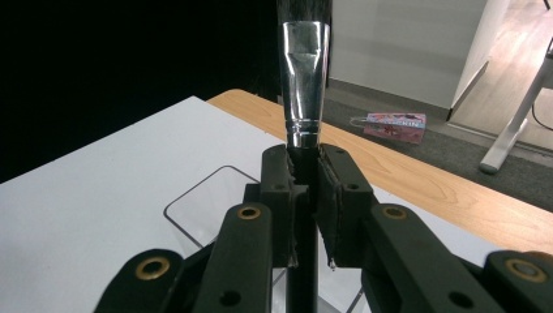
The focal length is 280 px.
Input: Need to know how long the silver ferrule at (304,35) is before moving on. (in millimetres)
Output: 40 mm.
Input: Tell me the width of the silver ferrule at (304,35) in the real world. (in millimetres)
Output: 14 mm.
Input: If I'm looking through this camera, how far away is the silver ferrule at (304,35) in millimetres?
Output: 88 mm.
